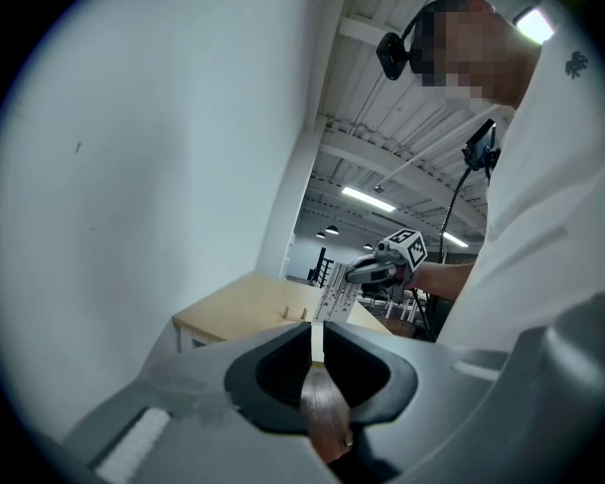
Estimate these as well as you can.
ok so the spot at (429,169) and the holder at (292,313), which one is further away from the camera in this shot The spot at (429,169), I'd say.
Depth check: is the card at (334,296) in front of the spot at (352,192) from the camera's point of view? yes
Measured from the camera, is the spot at (437,194) farther than the spot at (367,111)? yes
